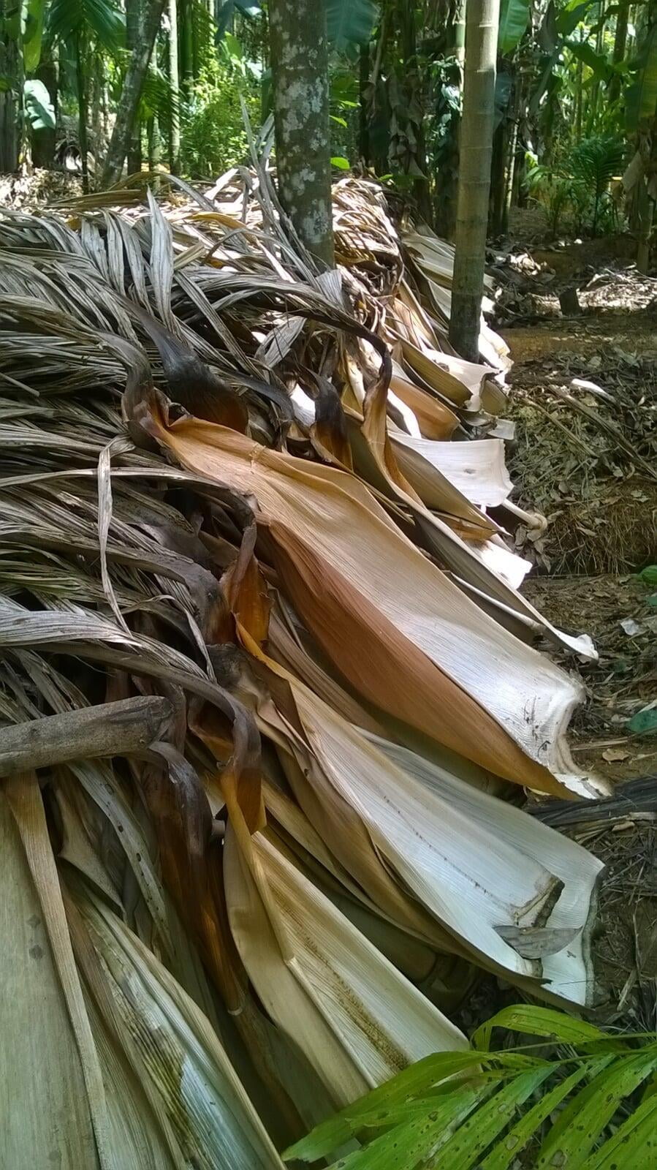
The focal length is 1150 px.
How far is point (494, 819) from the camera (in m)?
1.369
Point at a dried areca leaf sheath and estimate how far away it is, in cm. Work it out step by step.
Pixel: (394, 614)
Endpoints: (148, 414), (590, 793)
Apparent span = sqrt((590 - 148)^2 + (793 - 414)^2) = 582 px
Physical span: about 72.0 cm
Depth = focal length * physical span / apparent span = 1150 * 72.0 / 582 = 142.3 cm
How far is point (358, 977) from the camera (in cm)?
128.1
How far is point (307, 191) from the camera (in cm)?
171.0
